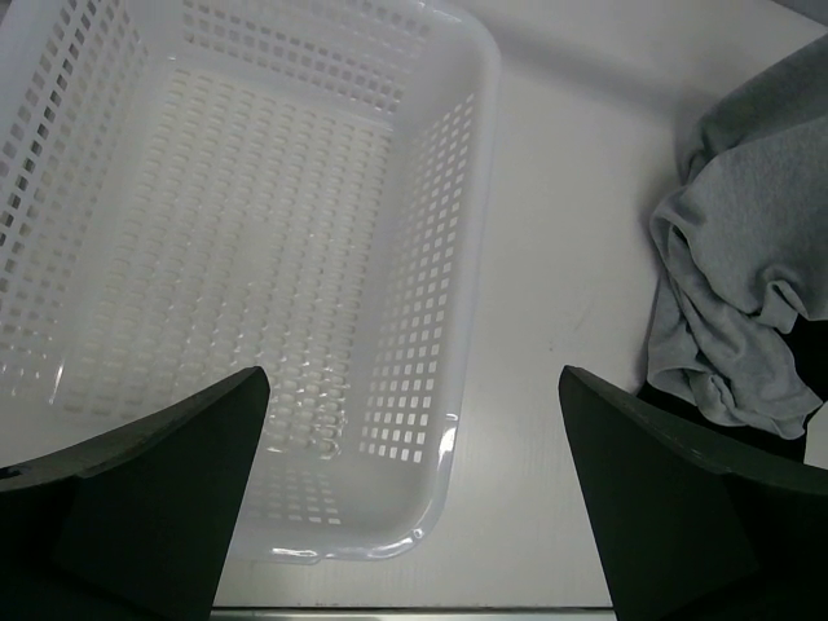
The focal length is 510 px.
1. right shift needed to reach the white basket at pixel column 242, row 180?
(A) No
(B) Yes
A
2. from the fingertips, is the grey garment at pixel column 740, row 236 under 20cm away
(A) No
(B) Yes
A
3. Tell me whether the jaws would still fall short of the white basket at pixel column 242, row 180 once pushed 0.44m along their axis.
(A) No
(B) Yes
A
